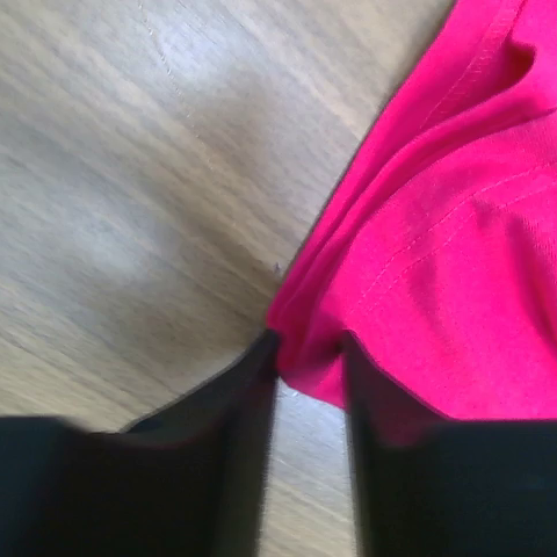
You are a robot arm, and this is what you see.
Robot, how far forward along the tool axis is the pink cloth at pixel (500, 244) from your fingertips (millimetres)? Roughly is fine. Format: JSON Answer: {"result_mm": 20}
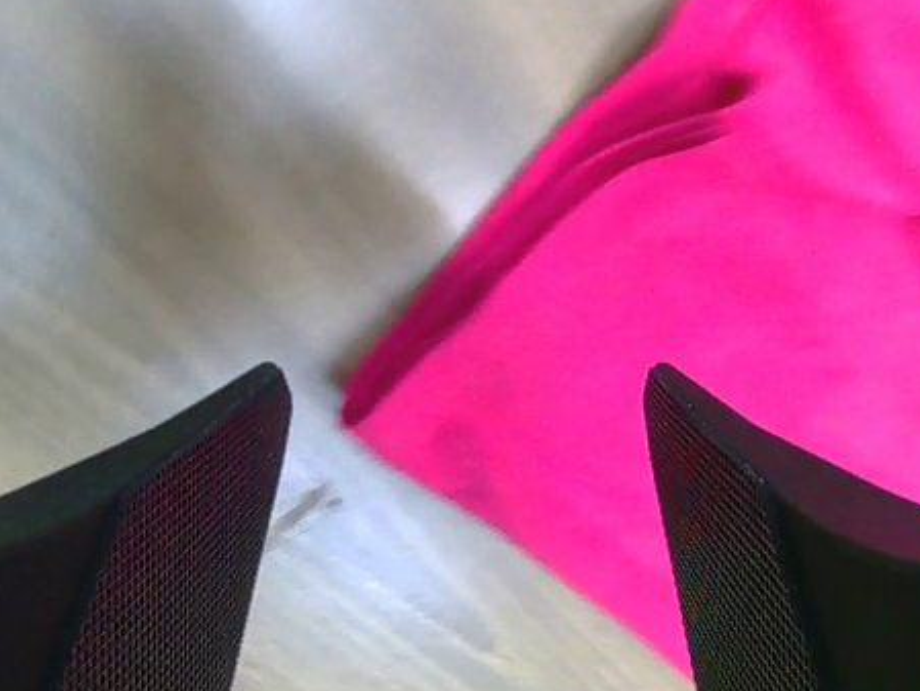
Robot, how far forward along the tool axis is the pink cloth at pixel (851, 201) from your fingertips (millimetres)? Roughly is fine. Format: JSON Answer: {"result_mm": 89}
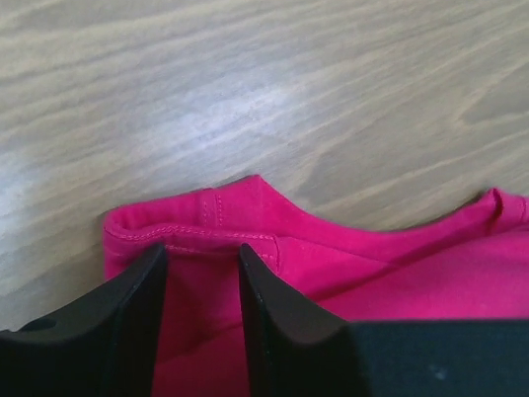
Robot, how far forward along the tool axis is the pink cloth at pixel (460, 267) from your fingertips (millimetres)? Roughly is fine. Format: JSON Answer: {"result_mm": 11}
